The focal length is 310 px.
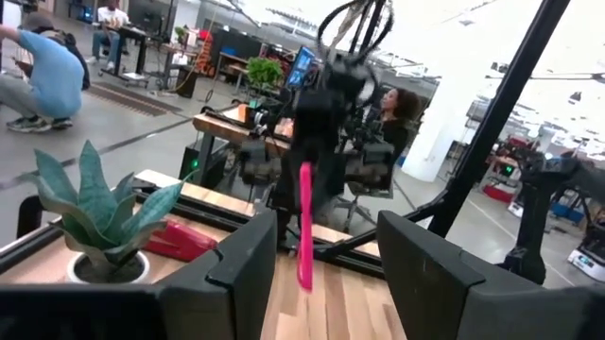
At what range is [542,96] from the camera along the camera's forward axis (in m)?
4.81

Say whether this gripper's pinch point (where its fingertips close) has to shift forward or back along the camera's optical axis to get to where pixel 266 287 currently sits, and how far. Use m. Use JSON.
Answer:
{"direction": "back", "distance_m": 0.021}

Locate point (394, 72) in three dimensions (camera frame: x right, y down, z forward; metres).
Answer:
(1.508, -1.681, 5.110)

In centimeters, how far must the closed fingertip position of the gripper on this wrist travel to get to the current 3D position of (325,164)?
25.8

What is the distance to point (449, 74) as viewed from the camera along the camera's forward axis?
4.88 metres

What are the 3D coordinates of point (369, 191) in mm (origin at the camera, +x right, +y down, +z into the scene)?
(80, 23, 381)

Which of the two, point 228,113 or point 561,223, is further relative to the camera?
point 561,223

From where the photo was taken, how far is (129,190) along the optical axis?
0.45 meters

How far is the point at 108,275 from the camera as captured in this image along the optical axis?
0.41 metres

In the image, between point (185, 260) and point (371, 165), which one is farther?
point (185, 260)

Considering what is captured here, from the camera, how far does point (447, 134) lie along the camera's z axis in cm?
502.5

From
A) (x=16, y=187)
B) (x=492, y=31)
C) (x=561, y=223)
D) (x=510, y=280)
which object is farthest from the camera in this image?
(x=561, y=223)

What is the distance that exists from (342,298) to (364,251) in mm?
198

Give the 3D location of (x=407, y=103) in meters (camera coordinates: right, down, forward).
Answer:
(0.133, -0.089, 0.392)

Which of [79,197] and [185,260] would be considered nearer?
[79,197]

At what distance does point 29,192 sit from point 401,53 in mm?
4984

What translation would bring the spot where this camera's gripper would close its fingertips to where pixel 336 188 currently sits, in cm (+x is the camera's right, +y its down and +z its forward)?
(2.8, 0.0, 26.4)

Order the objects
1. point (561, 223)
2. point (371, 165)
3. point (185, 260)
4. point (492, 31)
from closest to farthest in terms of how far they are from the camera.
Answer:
point (371, 165)
point (185, 260)
point (492, 31)
point (561, 223)

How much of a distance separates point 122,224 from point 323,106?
11.62 inches

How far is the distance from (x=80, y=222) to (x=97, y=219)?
0.04m

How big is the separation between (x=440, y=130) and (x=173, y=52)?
4.67 metres

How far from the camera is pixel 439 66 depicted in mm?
4922

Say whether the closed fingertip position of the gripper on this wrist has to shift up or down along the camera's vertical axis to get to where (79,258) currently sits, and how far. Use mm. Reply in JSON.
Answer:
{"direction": "down", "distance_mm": 99}

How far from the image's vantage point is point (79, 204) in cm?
38.5

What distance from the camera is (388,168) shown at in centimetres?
37.0

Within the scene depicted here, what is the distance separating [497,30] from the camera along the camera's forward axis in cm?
449.3

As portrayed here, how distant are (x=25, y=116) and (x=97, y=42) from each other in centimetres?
280.8
